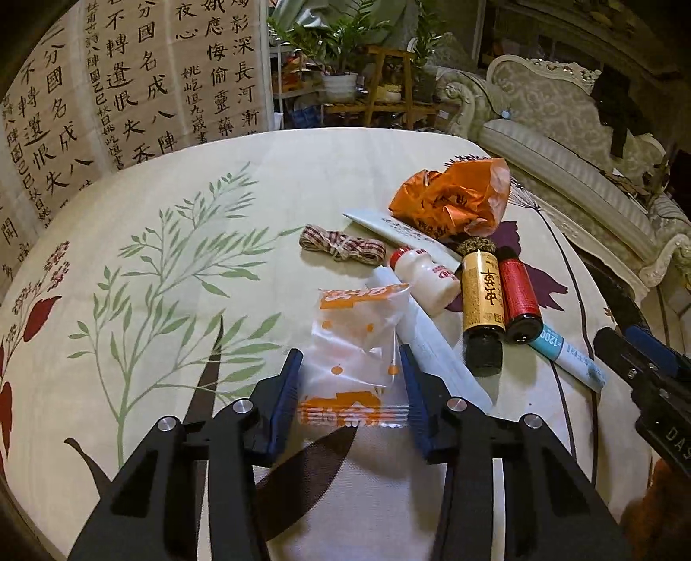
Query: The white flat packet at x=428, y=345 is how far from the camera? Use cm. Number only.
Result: 12.0
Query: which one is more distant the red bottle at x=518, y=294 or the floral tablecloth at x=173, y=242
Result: floral tablecloth
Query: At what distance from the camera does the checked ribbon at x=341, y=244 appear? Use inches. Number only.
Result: 6.3
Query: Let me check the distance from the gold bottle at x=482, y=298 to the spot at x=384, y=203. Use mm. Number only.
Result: 122
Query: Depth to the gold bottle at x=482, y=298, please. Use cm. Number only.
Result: 12.5
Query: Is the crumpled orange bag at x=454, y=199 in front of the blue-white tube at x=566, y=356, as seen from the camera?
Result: No.
